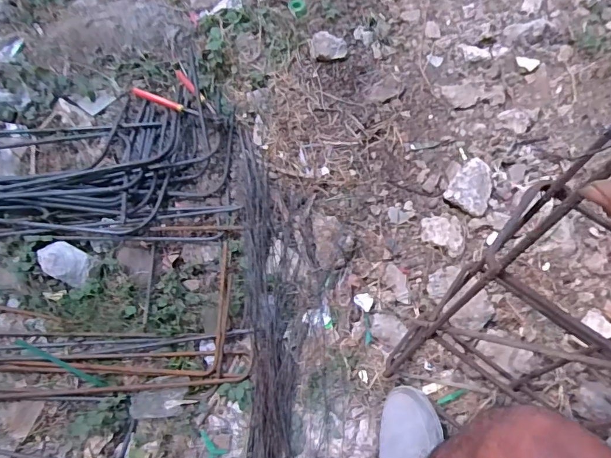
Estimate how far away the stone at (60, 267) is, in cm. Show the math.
Edge pixels: (37, 250), (88, 276)
Physical span ≈ 11.1 cm
Span in pixels = √((88 − 37)² + (276 − 250)²) = 57 px
Focal length ≈ 440 px
Distance from the camera = focal length × physical span / span in pixels = 440 × 11.1 / 57 = 85.7 cm
